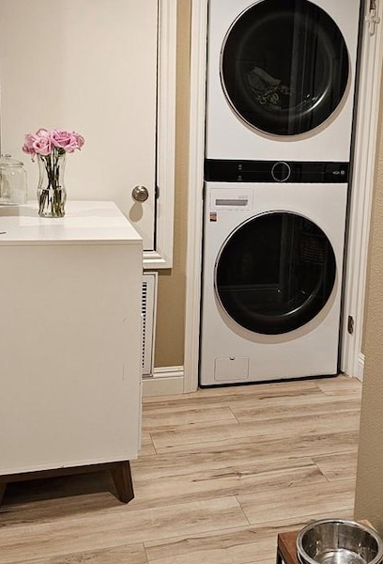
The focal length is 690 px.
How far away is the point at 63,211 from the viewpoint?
259 cm

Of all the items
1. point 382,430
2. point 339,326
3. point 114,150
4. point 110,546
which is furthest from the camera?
point 339,326

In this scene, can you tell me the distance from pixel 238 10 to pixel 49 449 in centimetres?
206

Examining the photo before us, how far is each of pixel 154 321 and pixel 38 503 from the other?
3.51ft

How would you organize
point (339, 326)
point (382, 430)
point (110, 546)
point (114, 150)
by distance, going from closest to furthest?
point (382, 430) < point (110, 546) < point (114, 150) < point (339, 326)

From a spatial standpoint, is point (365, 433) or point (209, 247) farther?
point (209, 247)

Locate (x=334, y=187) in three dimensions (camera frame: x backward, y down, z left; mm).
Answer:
(-3446, -473, -717)

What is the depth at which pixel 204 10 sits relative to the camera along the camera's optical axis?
3061 millimetres

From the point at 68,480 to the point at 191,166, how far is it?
148 centimetres

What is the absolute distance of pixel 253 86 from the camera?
3.22m

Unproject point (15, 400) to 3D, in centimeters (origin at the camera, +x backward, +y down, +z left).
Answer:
(-227, 38, 57)

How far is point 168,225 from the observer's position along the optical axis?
127 inches

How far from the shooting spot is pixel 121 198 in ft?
10.3

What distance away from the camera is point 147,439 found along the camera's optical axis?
293 centimetres

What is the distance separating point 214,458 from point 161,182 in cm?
124

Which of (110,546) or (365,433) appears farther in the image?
(110,546)

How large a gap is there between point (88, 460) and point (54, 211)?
0.90 m

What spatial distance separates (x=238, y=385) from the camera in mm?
3507

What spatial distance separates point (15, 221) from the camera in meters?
2.45

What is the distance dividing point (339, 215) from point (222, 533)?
5.89 feet

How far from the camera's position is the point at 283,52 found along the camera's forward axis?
3.23 metres

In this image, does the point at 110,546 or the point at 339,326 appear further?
the point at 339,326

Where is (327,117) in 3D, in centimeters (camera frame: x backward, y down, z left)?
(-336, -81, -66)
